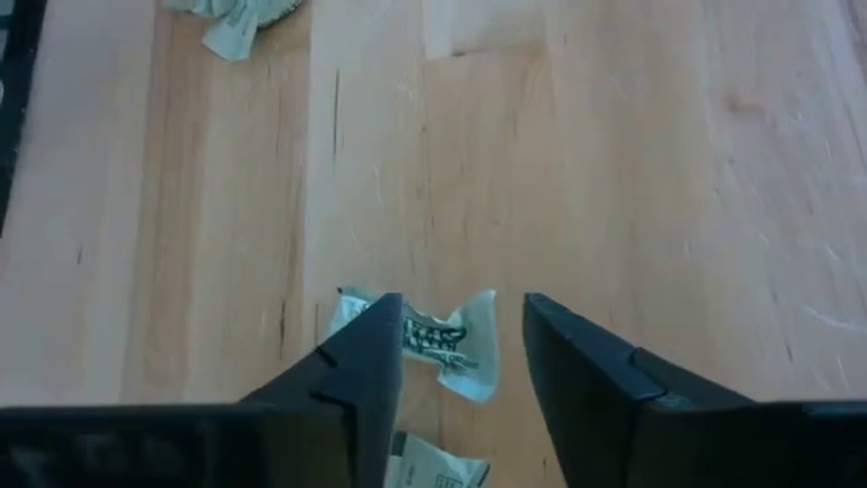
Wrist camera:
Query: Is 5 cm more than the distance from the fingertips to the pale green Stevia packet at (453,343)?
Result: Yes.
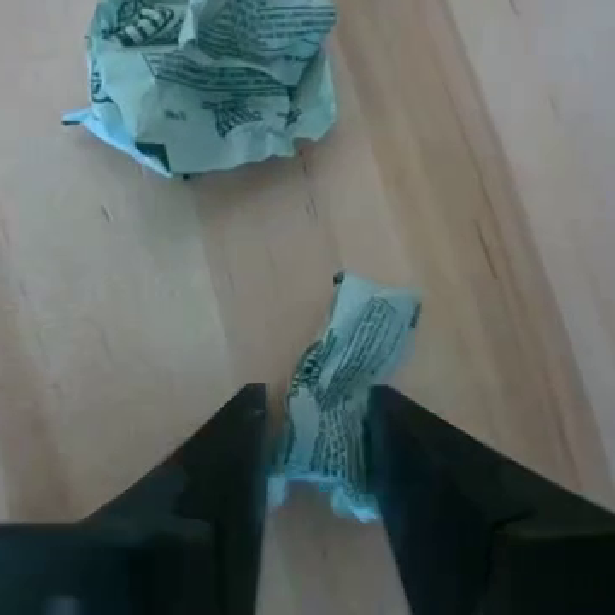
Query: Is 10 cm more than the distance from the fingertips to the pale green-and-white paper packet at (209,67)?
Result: Yes.
